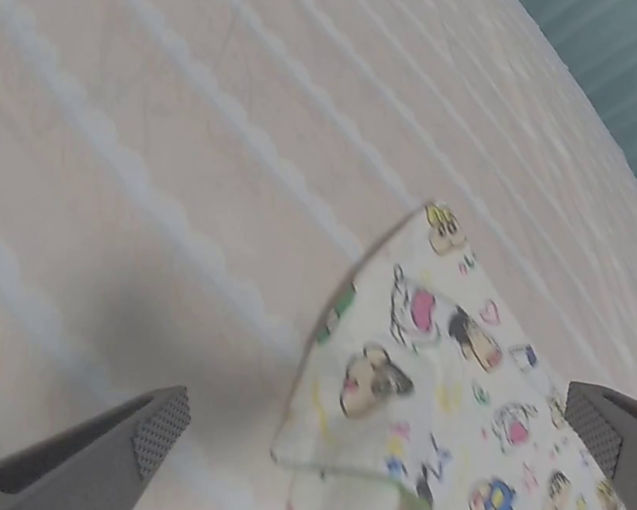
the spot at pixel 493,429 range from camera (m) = 0.275
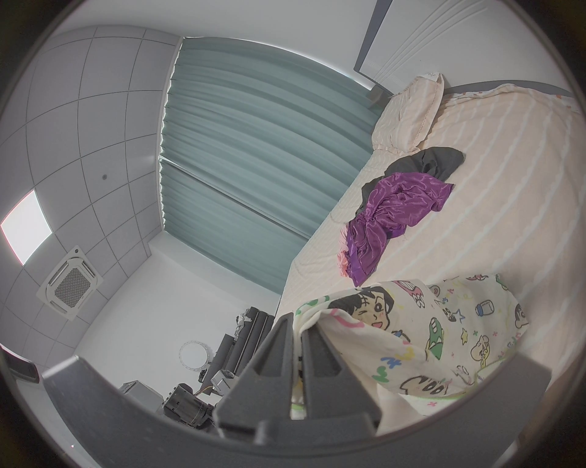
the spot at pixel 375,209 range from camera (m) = 0.524
